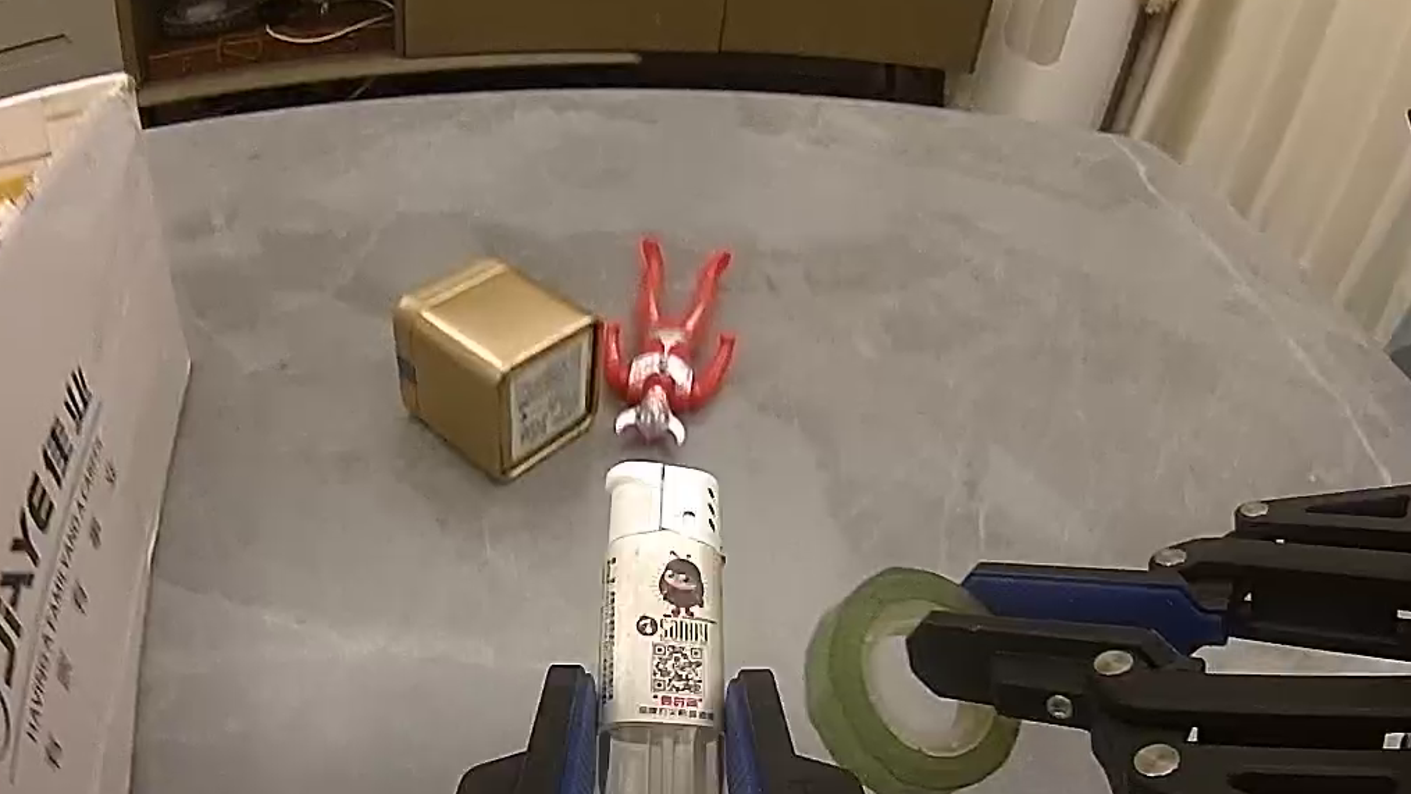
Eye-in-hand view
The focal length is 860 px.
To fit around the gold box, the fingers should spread 7.4cm.
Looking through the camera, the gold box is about 24.5cm away.
